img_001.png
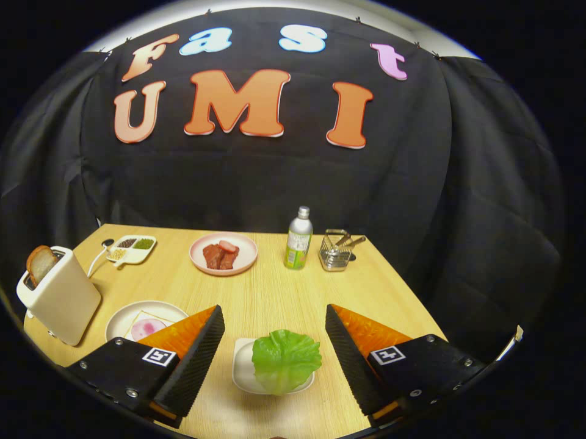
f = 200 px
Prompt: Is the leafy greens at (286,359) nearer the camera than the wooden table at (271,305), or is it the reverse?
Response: leafy greens

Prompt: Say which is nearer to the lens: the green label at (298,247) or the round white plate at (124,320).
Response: round white plate

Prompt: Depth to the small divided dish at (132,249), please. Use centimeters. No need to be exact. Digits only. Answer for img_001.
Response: 50

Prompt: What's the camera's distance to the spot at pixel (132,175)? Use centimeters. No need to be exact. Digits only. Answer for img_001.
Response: 70

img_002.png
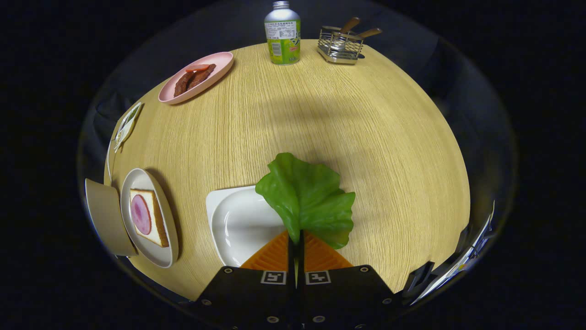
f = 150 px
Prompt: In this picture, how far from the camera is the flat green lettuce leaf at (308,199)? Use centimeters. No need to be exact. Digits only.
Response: 14

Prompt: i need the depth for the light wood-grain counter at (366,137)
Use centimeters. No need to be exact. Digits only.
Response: 19

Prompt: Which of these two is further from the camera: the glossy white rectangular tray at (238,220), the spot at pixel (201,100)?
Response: spot at pixel (201,100)

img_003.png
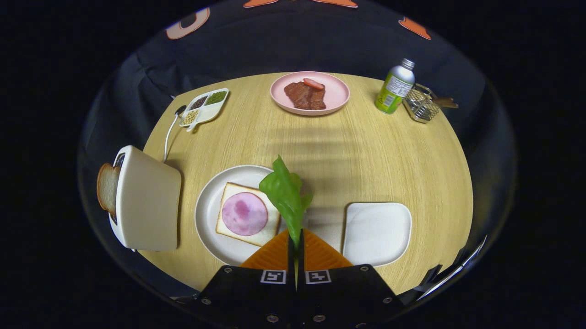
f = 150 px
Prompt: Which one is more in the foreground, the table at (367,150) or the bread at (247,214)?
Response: bread

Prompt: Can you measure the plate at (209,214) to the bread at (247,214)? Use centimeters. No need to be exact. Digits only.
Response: 9

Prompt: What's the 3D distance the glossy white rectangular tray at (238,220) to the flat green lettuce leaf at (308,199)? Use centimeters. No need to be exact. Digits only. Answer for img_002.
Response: 9

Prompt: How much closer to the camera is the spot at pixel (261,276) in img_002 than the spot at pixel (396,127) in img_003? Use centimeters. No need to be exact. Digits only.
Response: 25

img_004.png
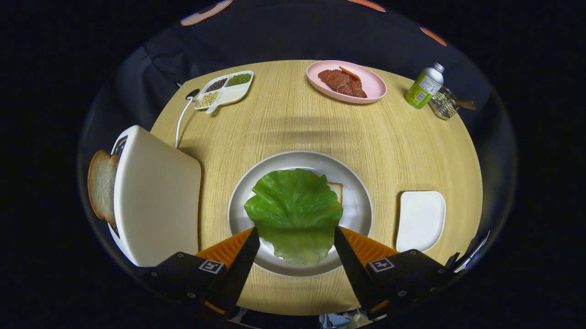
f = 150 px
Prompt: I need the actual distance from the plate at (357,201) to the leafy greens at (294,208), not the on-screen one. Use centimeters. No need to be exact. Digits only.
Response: 10

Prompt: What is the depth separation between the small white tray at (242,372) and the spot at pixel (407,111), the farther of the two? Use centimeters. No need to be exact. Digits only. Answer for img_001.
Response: 41

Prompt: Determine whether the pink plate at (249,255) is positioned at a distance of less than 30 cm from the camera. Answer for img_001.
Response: no

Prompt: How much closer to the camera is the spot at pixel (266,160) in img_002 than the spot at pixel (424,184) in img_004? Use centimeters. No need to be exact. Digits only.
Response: 4

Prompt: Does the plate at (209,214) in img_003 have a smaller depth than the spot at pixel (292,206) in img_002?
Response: no

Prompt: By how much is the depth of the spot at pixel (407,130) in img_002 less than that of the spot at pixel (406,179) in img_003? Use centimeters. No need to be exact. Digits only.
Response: 7

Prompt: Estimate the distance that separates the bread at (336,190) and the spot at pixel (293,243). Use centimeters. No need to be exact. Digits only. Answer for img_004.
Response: 11

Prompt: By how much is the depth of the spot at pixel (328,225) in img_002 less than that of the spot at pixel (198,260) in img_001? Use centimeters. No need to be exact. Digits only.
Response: 40

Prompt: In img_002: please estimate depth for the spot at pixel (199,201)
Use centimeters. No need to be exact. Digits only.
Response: 17

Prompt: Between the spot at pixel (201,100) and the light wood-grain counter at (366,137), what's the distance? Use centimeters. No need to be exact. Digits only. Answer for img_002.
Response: 31

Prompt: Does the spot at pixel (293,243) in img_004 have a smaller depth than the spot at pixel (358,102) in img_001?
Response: yes

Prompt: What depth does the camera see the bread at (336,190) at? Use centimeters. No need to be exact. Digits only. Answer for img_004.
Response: 21

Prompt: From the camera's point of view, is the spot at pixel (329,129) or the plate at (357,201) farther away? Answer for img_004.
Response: spot at pixel (329,129)

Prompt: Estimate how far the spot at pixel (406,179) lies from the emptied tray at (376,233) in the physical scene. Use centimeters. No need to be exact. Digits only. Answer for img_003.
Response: 15

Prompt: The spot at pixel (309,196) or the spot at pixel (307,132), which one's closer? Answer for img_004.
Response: spot at pixel (309,196)

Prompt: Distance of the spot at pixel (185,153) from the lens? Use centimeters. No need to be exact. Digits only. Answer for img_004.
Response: 27

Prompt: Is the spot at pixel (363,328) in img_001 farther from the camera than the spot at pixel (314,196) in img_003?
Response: no

